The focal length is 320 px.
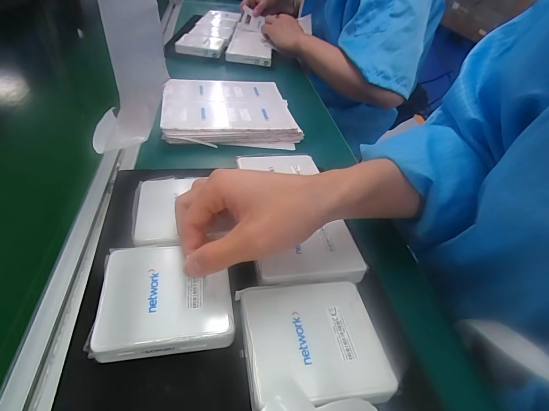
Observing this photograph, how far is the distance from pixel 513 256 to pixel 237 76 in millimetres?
568

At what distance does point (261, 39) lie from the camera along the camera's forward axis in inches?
28.49

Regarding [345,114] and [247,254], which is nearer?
[247,254]

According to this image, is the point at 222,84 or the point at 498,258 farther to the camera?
the point at 222,84

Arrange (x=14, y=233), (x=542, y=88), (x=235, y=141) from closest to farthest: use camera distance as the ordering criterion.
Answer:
(x=542, y=88) → (x=235, y=141) → (x=14, y=233)

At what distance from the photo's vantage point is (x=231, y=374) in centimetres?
22.7

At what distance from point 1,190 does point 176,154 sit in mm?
623

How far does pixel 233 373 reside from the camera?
0.747 feet

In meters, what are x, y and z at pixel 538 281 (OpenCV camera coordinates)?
(0.169, 0.048, 0.221)

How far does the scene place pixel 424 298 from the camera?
0.333 m

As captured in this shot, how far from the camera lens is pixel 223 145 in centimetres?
43.8

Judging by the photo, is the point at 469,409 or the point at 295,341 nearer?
the point at 295,341

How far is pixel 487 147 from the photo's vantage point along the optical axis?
0.288 meters

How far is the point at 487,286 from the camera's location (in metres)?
0.265

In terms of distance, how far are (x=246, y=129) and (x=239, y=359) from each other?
29.6 centimetres

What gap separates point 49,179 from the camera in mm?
826

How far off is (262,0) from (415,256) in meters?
0.764

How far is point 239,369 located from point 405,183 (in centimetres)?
19.1

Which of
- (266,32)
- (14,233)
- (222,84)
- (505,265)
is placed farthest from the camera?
(14,233)

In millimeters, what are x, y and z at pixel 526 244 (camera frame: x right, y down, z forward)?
(162, 24, 219)

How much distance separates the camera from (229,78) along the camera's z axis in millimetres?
643

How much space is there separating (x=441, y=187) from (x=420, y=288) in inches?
4.52

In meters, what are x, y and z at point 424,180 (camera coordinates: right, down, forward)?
(0.120, -0.021, 0.266)
